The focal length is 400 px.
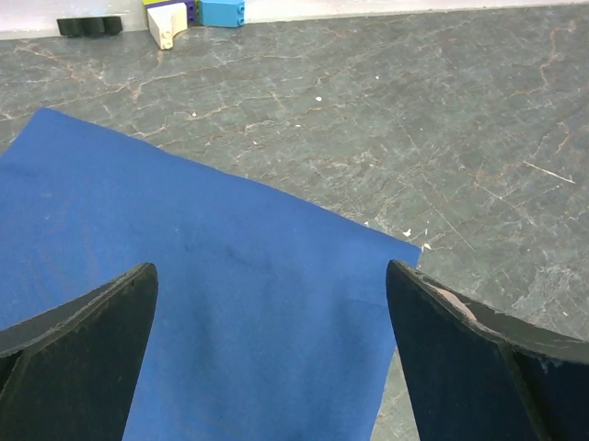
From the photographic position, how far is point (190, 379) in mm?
269

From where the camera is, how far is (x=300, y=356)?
0.28 m

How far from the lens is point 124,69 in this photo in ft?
1.55

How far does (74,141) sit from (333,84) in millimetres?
325

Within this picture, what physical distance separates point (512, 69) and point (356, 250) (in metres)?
0.47

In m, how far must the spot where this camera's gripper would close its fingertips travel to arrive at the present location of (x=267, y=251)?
0.16

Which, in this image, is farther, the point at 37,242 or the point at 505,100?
the point at 505,100

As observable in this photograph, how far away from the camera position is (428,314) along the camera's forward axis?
0.11 meters

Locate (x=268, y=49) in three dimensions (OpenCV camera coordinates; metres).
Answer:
(-0.036, -0.230, 0.532)

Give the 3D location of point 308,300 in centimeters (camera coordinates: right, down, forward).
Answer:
(1.0, 6.0, 29.9)

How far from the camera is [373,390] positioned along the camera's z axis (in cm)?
27.3

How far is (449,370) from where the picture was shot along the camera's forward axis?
97 mm

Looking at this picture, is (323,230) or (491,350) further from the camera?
(323,230)

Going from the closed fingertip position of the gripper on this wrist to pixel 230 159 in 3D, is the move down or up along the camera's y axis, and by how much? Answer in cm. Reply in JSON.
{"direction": "up", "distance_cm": 8.7}

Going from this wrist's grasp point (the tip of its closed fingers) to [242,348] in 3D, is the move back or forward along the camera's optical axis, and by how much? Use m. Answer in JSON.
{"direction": "forward", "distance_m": 0.134}

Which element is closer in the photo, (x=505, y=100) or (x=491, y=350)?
(x=491, y=350)

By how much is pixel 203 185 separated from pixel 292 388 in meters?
0.17

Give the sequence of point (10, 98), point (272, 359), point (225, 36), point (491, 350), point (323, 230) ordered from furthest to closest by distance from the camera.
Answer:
point (225, 36), point (10, 98), point (323, 230), point (272, 359), point (491, 350)

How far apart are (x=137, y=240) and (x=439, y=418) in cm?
25.2

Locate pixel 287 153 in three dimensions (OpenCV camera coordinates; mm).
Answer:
(-9, -76, 457)

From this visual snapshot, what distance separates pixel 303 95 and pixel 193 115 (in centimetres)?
14.1

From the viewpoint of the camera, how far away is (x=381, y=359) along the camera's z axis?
10.99 inches

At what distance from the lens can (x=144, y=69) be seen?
0.48 meters

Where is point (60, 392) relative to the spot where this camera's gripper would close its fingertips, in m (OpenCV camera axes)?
(-0.039, 0.017, -0.070)

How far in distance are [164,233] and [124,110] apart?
217mm

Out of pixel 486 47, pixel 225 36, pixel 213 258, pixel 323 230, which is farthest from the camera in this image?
pixel 486 47

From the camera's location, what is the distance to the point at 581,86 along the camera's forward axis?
61.4 centimetres
